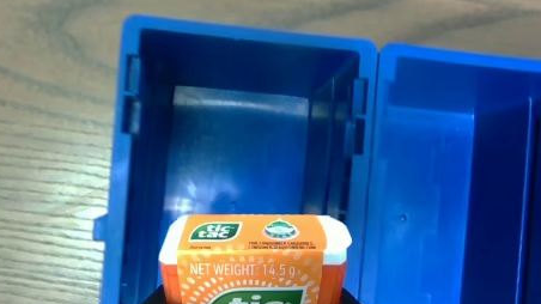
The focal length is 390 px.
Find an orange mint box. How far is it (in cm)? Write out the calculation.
Pixel: (251, 267)
Endpoints: (166, 298), (338, 298)
Span in the image = 338 - 166 = 172 px
Physical span ≈ 3.2 cm
Depth = focal length × physical span / span in the image = 390 × 3.2 / 172 = 7.3 cm
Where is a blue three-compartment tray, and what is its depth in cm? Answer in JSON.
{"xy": [460, 150], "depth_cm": 22.7}
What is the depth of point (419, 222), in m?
0.225
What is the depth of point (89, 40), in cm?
22.4
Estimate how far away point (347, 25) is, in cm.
23.2
